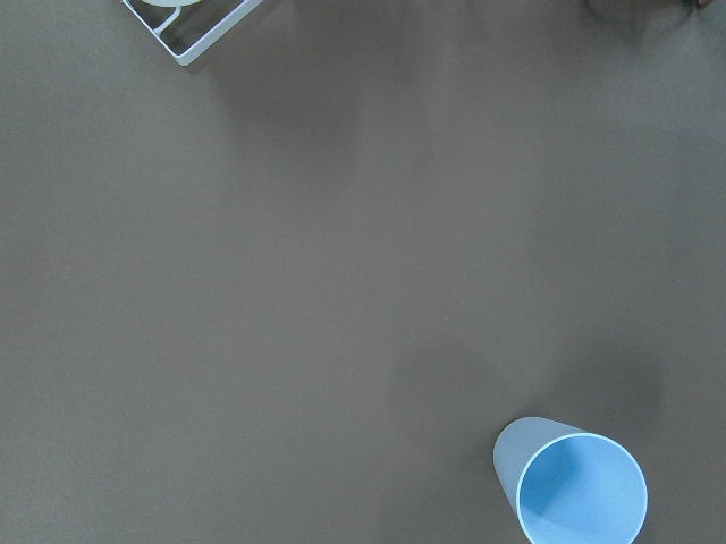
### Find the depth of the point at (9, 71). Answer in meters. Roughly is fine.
0.37 m.

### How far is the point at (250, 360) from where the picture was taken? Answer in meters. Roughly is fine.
0.37 m.

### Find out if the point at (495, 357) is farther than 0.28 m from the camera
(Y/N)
Y.

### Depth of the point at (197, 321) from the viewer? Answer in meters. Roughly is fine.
0.37 m.

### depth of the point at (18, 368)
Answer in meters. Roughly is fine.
0.37 m.

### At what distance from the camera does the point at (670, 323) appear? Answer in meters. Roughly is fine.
0.39 m.

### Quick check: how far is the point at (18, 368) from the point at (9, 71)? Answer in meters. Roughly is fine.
0.21 m.

